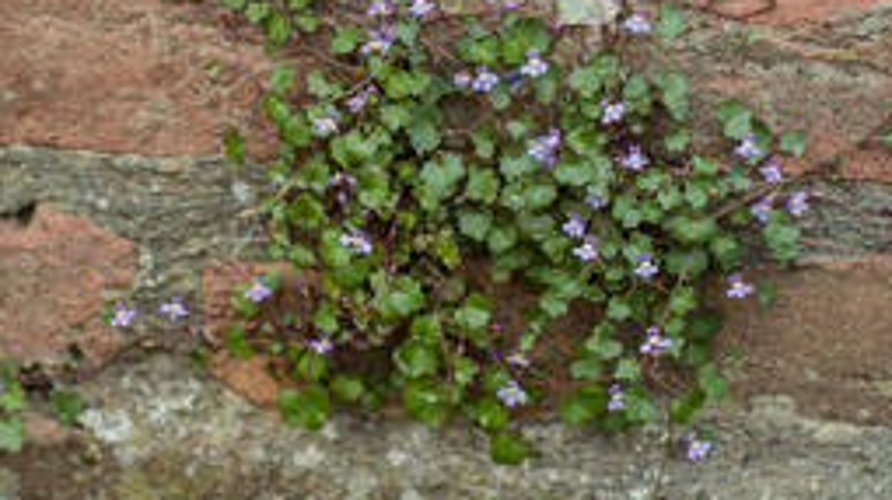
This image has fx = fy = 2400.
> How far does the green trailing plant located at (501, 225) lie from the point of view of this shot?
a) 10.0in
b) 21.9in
b
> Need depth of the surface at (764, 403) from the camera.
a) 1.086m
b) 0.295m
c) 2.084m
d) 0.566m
d
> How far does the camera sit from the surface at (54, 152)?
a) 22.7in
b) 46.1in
a
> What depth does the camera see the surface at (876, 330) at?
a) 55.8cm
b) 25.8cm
a
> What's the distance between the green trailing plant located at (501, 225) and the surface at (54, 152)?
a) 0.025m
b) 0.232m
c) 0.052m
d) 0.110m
d
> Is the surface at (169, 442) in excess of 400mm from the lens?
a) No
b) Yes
b
